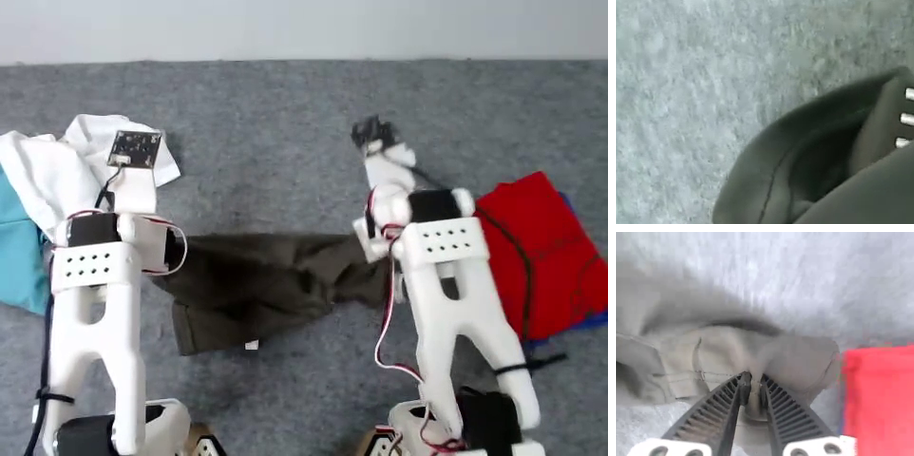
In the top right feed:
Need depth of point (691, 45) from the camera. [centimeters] 20.0cm or so.
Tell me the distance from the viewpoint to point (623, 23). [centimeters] That's 20.2cm.
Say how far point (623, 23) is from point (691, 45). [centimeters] approx 3.0cm
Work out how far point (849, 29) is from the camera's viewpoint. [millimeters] It's roughly 196mm from the lens.
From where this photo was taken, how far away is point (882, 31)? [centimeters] Close to 19.5cm.
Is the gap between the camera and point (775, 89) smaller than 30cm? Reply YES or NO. YES
